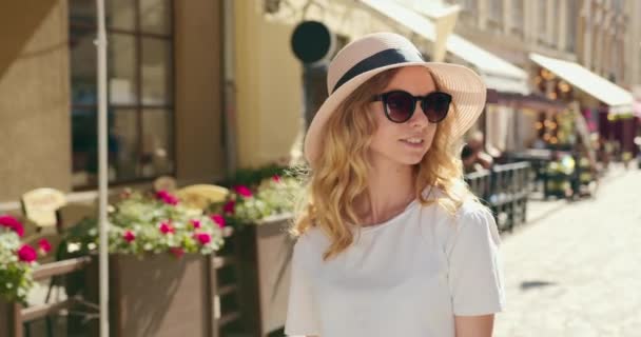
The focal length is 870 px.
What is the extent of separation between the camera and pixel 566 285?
27.8 feet

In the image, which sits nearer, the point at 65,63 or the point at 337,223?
the point at 337,223

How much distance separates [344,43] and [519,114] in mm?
14563

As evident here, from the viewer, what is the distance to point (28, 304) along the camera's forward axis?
4.25 meters

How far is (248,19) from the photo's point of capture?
10.7 meters

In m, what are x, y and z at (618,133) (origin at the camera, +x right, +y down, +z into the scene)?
(15.80, -1.87, 46.03)

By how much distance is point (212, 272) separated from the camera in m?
5.39

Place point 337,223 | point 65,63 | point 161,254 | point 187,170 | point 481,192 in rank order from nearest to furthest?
point 337,223 → point 161,254 → point 65,63 → point 187,170 → point 481,192

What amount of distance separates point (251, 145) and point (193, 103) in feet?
4.16

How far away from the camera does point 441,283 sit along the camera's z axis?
6.73 ft

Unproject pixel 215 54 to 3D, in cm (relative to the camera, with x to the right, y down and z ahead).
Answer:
(-125, -136, 1032)

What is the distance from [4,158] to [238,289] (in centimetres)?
263

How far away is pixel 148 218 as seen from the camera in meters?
5.02

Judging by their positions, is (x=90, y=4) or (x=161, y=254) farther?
(x=90, y=4)

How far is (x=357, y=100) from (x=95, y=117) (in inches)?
254

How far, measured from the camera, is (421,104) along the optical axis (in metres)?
2.23

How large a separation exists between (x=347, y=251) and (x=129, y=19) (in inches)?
277

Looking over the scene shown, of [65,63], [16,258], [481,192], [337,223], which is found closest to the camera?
[337,223]

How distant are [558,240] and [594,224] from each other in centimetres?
222

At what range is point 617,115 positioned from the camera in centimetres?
2005

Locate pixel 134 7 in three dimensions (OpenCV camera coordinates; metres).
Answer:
(-1.89, -1.63, 8.80)

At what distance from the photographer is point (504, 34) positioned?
24922mm

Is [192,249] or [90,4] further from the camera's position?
[90,4]
